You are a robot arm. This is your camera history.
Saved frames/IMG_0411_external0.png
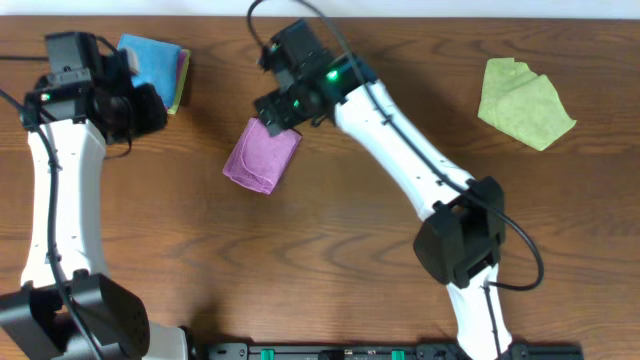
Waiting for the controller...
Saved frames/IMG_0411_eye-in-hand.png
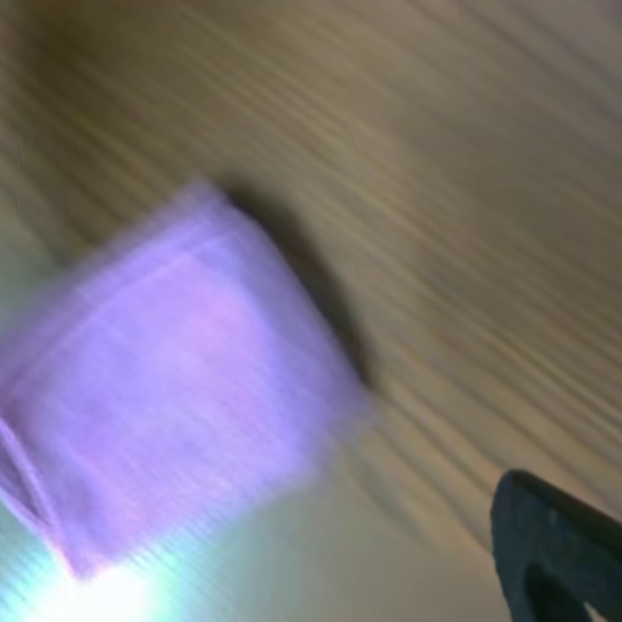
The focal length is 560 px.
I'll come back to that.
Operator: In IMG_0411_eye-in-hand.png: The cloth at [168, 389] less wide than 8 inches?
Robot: Yes
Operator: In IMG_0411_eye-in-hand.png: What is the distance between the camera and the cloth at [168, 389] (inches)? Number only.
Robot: 8.5
